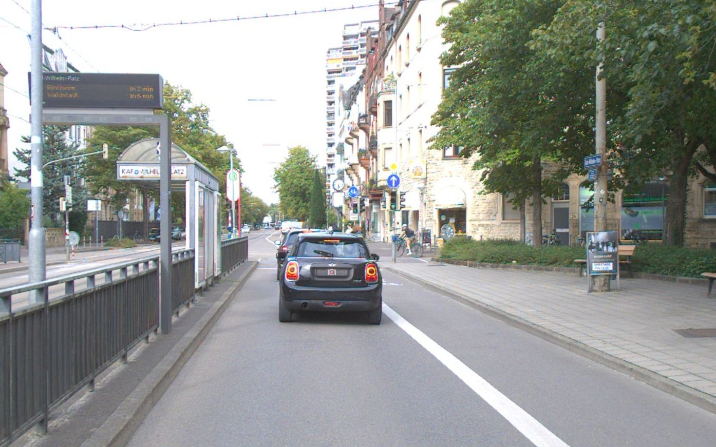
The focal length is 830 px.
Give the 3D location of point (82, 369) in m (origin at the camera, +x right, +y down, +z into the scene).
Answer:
(-2.16, 1.09, 6.49)

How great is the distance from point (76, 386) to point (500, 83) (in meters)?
21.4

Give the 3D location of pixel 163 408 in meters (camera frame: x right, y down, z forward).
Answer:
(-1.64, 1.48, 6.92)

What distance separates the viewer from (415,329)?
1285 centimetres

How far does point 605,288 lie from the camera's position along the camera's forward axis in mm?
17960

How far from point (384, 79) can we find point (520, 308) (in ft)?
186

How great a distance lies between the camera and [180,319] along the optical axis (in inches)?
478

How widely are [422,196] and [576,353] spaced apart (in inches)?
1429

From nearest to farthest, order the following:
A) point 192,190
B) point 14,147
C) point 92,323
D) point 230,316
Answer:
point 92,323 → point 230,316 → point 192,190 → point 14,147

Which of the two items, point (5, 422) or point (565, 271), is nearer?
point (5, 422)

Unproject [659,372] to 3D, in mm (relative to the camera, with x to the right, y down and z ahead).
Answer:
(3227, 1518, 8890)

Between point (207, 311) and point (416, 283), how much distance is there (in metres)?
11.0

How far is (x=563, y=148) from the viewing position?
104 ft

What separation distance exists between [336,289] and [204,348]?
2931 millimetres

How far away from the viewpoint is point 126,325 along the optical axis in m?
8.24

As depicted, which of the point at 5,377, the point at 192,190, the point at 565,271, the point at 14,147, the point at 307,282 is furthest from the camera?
the point at 14,147

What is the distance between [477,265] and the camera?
28.1 metres

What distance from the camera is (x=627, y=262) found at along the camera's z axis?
70.3ft

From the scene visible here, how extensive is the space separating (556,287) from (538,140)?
32.0 feet

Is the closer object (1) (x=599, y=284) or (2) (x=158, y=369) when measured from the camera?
(2) (x=158, y=369)

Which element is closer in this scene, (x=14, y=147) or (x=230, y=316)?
(x=230, y=316)

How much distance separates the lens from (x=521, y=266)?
26462 mm

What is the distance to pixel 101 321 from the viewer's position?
23.3 ft
